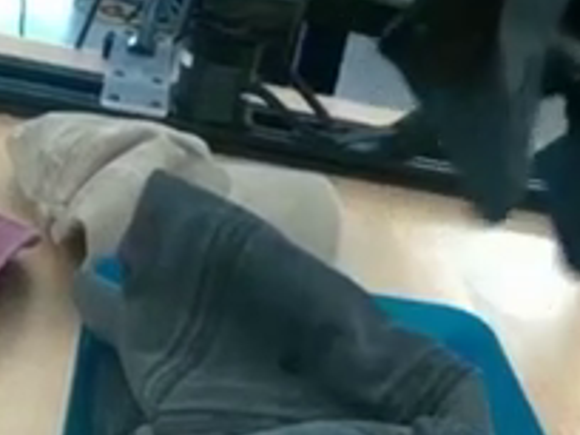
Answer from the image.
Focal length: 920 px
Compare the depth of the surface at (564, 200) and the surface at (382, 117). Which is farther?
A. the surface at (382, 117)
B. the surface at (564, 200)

A. the surface at (382, 117)

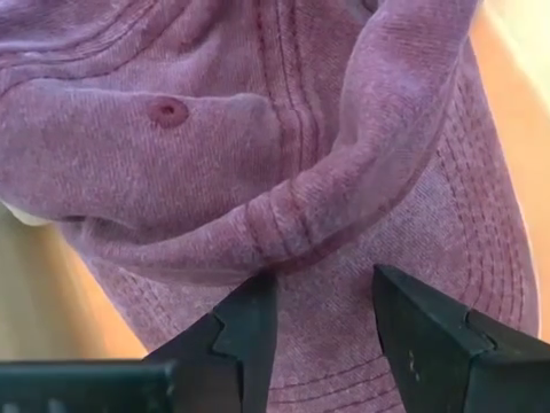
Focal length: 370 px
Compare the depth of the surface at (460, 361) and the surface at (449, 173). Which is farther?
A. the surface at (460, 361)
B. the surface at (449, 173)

B. the surface at (449, 173)

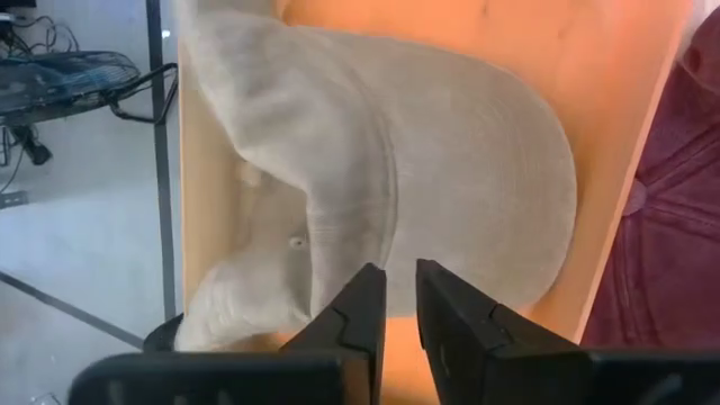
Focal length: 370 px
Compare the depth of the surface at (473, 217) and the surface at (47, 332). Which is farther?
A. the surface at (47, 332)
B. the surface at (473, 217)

A. the surface at (47, 332)

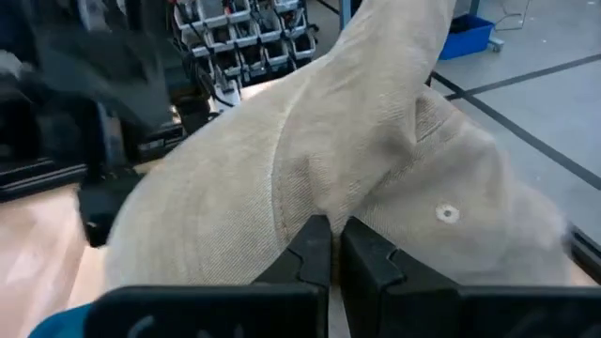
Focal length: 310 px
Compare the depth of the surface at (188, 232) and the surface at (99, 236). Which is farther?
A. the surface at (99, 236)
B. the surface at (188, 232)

A. the surface at (99, 236)

